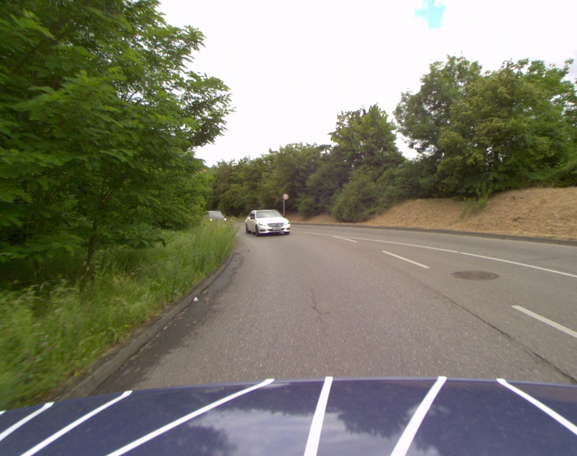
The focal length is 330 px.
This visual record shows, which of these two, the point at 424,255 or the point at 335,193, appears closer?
the point at 424,255

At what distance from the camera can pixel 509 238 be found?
1112 centimetres

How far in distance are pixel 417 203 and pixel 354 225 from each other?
4.46 meters

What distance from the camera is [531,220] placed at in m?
12.6

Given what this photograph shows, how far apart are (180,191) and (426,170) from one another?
15321mm

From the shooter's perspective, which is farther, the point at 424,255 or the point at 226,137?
the point at 424,255

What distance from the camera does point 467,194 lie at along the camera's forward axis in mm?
18822

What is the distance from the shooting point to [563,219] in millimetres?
11312

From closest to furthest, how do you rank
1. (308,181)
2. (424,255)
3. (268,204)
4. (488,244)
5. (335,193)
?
1. (424,255)
2. (488,244)
3. (335,193)
4. (308,181)
5. (268,204)

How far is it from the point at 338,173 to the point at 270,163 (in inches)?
845

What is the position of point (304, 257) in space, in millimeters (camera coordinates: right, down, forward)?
(618, 935, 10948)

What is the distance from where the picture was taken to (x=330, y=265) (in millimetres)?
9007

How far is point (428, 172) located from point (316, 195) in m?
11.9

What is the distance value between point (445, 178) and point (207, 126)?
58.0 feet

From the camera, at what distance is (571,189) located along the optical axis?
1301 centimetres

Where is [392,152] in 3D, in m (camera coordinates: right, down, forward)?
(8.91, -6.31, 26.93)

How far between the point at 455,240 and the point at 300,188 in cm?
2349

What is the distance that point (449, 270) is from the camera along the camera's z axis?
743 cm

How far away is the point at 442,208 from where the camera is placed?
18.6 meters

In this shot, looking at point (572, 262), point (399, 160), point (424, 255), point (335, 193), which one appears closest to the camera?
point (572, 262)

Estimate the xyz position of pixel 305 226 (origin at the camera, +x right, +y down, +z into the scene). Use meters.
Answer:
(1.53, -0.14, 26.83)

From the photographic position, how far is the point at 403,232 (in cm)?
1683

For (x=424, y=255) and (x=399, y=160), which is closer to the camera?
(x=424, y=255)
